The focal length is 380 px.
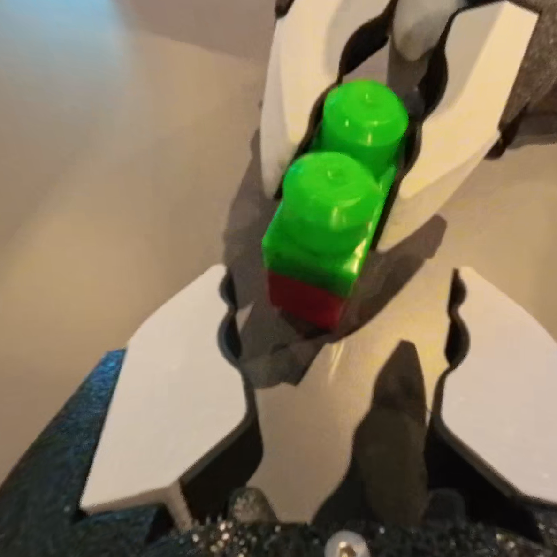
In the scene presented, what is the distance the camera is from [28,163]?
22.6cm

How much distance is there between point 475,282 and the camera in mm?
105

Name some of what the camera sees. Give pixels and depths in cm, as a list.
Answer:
- red block (307, 301): 14.2 cm
- glossy beige table (39, 159): 22.7 cm

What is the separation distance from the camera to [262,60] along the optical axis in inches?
10.61

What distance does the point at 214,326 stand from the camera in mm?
99

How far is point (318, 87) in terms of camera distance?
0.123m

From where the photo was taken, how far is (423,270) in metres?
0.179

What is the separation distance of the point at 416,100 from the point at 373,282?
104mm

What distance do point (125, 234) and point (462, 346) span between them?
0.166 meters

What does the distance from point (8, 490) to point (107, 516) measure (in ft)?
0.059

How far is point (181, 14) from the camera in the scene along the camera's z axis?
29.9 cm

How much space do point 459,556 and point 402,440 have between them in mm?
103

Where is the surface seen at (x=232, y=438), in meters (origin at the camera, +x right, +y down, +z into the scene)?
(-0.007, 0.029, 0.070)

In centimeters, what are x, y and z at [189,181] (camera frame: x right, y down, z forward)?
(-4.3, -5.1, 21.5)

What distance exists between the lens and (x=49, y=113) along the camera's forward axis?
24.6 cm
